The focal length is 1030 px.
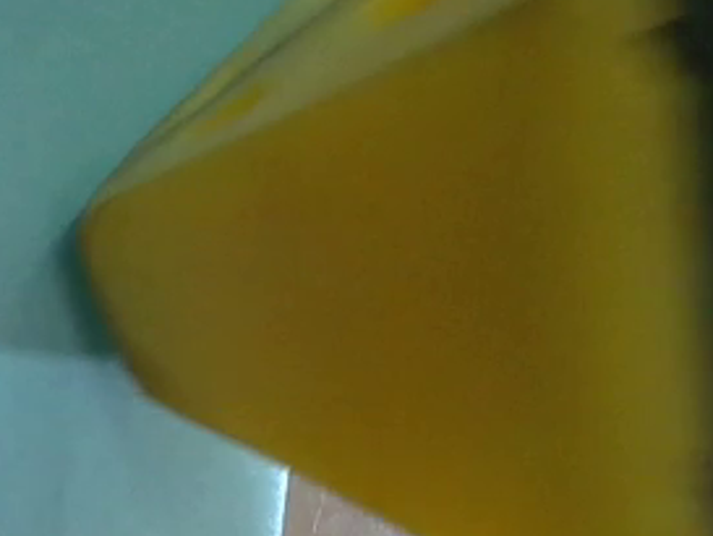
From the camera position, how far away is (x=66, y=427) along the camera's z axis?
7.4 cm

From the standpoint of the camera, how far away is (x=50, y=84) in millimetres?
72

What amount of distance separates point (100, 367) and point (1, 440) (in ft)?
0.033

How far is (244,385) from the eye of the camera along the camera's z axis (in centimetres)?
6.0

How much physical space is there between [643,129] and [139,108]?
0.046 meters

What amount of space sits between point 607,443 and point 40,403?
0.138 feet

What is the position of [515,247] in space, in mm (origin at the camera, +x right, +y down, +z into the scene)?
(7, -1, 45)

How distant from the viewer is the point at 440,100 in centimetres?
4.4

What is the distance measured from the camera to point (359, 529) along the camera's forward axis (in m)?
0.108

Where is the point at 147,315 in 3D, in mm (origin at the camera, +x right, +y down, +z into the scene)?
(-13, 3, 64)

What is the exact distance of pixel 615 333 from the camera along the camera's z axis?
0.046 metres

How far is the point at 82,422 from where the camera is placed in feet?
0.248

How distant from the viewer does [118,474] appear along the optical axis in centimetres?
7.9

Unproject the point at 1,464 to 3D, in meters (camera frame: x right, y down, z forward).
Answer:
(-0.025, 0.014, 0.070)

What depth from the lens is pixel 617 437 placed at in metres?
0.048

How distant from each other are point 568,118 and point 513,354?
0.011 meters
